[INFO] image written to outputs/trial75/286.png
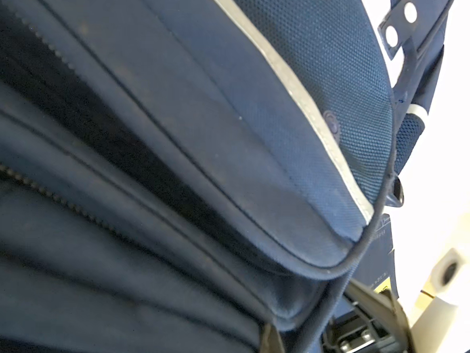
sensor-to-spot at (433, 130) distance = 0.402 meters
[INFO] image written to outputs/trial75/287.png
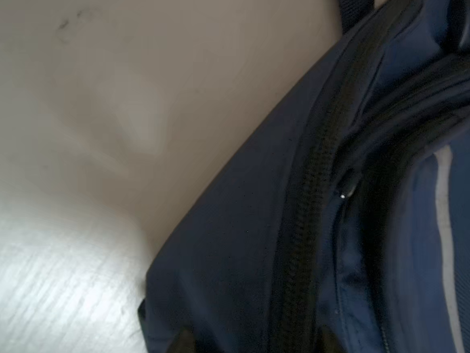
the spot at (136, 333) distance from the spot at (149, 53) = 0.116 meters
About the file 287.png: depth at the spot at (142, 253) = 0.122 meters
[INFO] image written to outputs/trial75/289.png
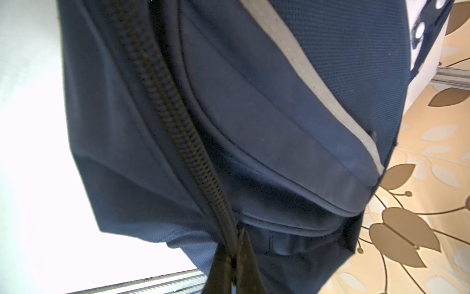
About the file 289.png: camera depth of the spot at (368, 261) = 0.536 meters
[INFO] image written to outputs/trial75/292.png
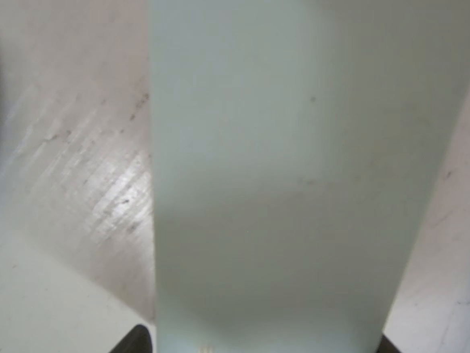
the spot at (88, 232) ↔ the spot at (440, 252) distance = 0.122 meters
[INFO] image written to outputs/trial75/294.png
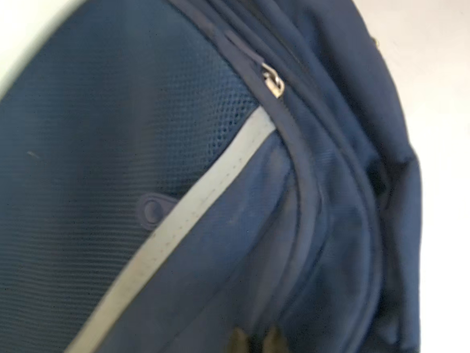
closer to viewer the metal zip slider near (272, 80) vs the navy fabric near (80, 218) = the metal zip slider
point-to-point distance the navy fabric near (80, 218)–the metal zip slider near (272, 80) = 0.105 meters
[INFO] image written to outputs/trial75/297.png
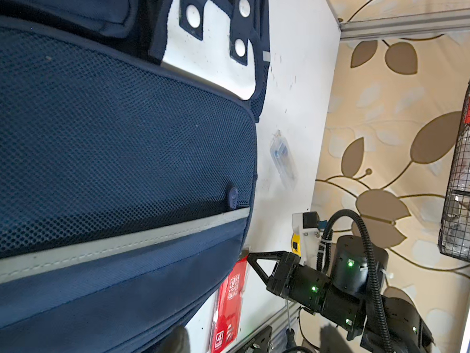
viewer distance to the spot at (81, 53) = 0.138 meters
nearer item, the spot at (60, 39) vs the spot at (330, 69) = the spot at (60, 39)
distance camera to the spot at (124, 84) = 0.156 meters
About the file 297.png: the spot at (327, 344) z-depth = 0.080 meters
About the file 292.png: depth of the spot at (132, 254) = 0.095 meters
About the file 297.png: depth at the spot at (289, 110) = 0.550 meters
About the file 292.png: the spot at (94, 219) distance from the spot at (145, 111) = 0.038 meters
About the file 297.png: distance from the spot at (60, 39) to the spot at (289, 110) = 0.466 meters
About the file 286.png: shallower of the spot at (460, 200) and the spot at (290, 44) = the spot at (290, 44)
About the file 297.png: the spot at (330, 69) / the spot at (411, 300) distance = 0.589 meters
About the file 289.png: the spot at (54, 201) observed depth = 0.141 meters
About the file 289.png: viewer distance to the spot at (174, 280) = 0.285 meters
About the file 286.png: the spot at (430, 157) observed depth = 0.416 meters
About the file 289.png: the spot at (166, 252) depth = 0.241 meters
